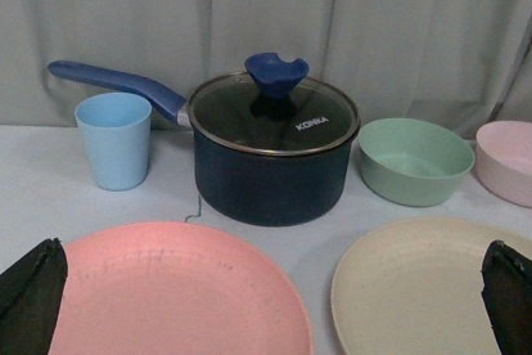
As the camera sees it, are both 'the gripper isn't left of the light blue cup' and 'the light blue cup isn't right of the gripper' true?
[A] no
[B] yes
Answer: B
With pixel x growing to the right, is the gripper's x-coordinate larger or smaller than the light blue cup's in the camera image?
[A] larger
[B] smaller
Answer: A
